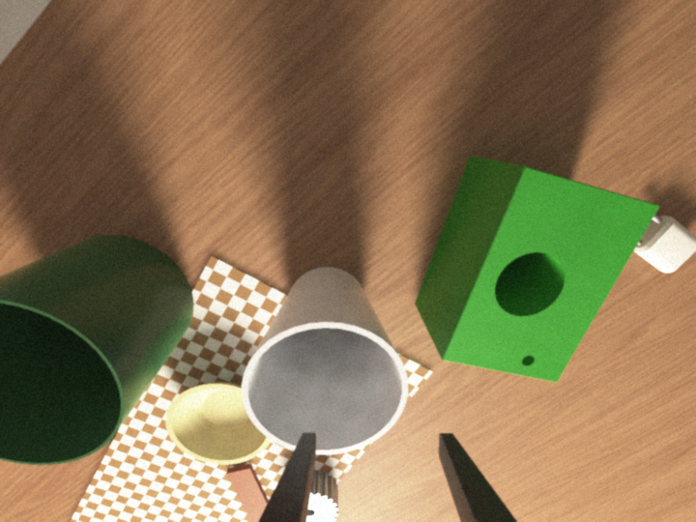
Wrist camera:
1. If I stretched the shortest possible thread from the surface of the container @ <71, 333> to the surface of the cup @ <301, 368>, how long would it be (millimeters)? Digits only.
58
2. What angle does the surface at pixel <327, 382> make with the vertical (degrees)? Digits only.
8
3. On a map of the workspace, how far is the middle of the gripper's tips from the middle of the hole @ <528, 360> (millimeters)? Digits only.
101
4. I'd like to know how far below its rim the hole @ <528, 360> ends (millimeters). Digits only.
4
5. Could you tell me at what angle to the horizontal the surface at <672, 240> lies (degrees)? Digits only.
0
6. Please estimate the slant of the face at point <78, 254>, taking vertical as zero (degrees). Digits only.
0
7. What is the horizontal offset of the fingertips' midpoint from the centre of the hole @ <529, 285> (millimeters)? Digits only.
101
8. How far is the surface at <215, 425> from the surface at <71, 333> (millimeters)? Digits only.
134
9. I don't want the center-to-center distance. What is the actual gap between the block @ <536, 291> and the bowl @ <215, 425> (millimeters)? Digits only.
140
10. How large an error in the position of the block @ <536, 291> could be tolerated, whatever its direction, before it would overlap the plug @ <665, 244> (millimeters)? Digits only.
50
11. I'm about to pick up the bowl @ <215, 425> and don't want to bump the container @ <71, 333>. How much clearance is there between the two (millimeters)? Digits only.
30
